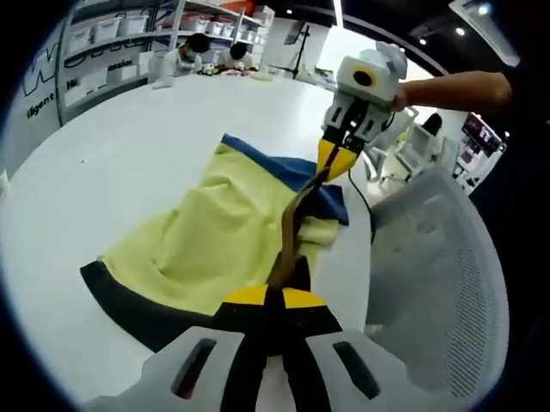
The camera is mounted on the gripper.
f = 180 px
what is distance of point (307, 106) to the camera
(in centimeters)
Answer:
Approx. 74.9 cm
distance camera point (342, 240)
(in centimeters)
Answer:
Approx. 25.2 cm
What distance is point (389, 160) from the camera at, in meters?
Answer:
Approx. 2.550 m
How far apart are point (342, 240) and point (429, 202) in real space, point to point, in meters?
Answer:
Approx. 0.168 m
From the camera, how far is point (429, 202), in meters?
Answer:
Approx. 0.226 m
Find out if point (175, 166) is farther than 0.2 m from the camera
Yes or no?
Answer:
Yes
